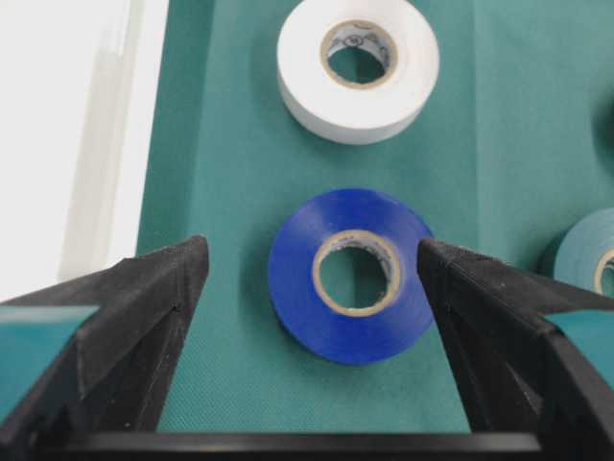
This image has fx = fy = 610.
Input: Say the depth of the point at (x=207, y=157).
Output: Approximately 0.286 meters.
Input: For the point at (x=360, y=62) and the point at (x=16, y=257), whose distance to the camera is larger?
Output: The point at (x=360, y=62).
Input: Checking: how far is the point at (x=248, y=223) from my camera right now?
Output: Approximately 0.279 meters.
